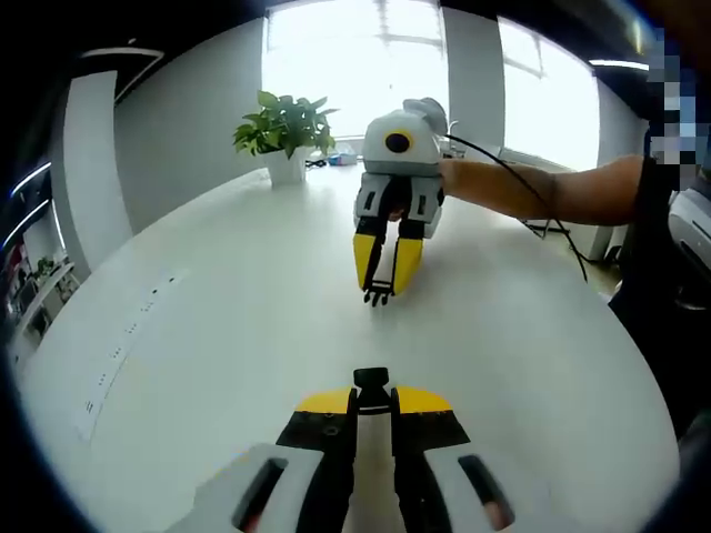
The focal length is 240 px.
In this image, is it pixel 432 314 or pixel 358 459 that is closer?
pixel 358 459

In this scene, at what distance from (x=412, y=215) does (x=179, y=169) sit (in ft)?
8.966

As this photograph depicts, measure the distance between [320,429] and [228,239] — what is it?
0.391m

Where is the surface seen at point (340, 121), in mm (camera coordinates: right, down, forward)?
(-232, -1432, 1782)

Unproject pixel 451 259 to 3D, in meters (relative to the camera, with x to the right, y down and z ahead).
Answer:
(0.104, -0.024, 0.274)

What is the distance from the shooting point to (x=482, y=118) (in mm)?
1650

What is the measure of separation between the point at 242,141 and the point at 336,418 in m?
0.895

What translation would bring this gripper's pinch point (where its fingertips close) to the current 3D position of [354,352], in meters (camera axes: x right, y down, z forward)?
(-0.006, 0.004, 0.045)

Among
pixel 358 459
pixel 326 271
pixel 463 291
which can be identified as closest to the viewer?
pixel 358 459

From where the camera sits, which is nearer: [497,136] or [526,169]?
[526,169]

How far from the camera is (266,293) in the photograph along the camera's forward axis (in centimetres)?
23.2

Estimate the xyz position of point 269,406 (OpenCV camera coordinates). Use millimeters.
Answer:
(-64, 85, 130)

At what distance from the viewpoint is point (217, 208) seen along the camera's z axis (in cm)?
58.2

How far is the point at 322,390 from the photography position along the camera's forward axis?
5.64 inches

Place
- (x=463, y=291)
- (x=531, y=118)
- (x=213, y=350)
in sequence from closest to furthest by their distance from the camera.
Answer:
(x=213, y=350), (x=463, y=291), (x=531, y=118)

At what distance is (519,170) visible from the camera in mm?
283

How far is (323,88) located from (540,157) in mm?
2335

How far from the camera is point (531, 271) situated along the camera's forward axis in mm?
246

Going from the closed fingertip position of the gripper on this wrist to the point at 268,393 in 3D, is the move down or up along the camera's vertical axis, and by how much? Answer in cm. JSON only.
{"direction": "down", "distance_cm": 2.9}

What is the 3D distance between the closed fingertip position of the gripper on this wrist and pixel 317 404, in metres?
0.041

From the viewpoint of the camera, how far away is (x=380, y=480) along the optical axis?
3.62 inches

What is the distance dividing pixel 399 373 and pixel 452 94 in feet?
7.791

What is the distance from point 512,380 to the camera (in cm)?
13.5

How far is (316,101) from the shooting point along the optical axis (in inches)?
24.56

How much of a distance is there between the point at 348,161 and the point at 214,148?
163.0cm

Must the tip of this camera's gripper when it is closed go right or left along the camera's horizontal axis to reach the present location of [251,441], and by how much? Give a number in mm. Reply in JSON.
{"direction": "left", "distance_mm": 69}

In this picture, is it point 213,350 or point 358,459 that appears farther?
point 213,350
